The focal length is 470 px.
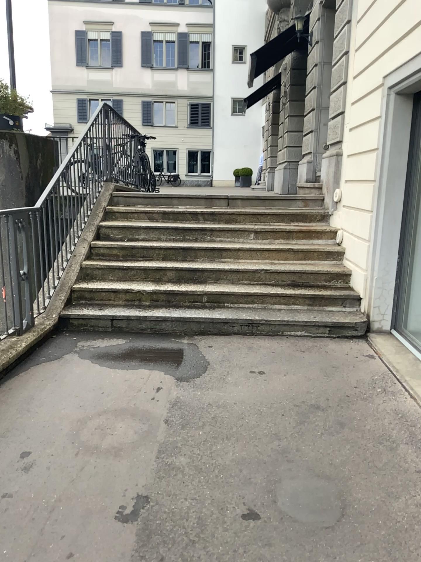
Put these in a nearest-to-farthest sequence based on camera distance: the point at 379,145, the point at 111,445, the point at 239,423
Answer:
the point at 111,445, the point at 239,423, the point at 379,145

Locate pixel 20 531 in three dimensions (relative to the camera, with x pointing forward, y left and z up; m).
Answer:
(1.84, 0.75, -1.01)

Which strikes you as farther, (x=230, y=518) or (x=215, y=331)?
(x=215, y=331)

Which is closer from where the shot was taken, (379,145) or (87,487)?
(87,487)

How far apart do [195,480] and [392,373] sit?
187 cm

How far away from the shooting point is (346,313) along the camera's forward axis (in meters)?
4.27

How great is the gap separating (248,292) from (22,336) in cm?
209

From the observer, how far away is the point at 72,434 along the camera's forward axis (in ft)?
8.36

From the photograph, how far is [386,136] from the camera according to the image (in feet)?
13.2

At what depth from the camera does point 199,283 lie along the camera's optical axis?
15.8 feet

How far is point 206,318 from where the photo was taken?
4246 millimetres

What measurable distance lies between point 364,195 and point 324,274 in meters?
0.90

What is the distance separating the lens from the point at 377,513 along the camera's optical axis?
198cm

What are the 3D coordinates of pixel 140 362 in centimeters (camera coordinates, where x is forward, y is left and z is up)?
(356, 53, -67)

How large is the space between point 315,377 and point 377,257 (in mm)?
1477

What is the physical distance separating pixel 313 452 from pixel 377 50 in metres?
3.57

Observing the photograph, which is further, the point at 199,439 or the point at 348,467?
the point at 199,439

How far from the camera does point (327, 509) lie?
1.99m

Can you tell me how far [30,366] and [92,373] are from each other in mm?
484

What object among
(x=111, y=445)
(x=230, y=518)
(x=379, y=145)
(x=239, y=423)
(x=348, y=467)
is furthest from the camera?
(x=379, y=145)

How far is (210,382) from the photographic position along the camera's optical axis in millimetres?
3232

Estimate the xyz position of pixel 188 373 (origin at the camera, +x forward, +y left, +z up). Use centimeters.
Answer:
(333, 15, -70)

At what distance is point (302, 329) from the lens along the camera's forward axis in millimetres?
4301
